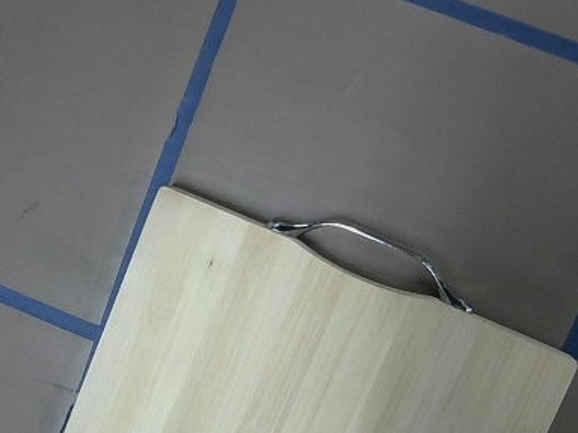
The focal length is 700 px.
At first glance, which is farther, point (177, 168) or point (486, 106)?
point (177, 168)

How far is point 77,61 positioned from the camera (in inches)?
15.68

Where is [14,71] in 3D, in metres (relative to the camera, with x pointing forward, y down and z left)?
(0.404, -0.083, 0.158)

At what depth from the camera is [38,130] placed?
1.322 ft

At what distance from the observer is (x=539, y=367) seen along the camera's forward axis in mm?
361

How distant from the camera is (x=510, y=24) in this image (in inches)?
14.35

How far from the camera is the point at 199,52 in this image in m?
0.388

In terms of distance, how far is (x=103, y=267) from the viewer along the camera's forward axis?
400 mm

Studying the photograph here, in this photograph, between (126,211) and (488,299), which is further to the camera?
(126,211)

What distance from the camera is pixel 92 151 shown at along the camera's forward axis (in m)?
0.399

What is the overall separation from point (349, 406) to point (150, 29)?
23.5 centimetres

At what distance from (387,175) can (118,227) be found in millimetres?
154

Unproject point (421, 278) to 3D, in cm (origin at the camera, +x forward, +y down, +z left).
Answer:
(37.4, 3.3, -7.1)

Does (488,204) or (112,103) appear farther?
(112,103)

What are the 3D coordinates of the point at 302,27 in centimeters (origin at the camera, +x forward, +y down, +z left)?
(37.9, -10.1, -0.7)

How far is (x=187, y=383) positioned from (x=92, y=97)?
0.171 m

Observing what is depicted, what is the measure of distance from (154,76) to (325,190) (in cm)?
11.5

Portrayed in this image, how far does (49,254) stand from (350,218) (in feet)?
0.579

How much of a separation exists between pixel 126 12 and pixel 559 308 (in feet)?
0.933

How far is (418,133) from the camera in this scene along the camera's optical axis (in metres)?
0.372

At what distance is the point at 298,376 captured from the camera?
14.89 inches
